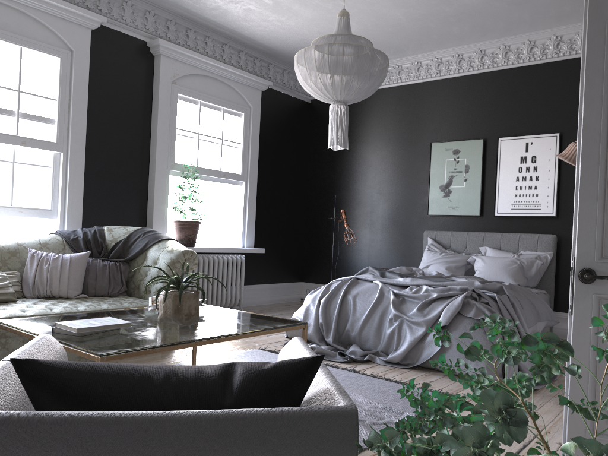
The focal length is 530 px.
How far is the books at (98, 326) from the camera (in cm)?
272.9
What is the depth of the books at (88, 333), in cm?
277.3
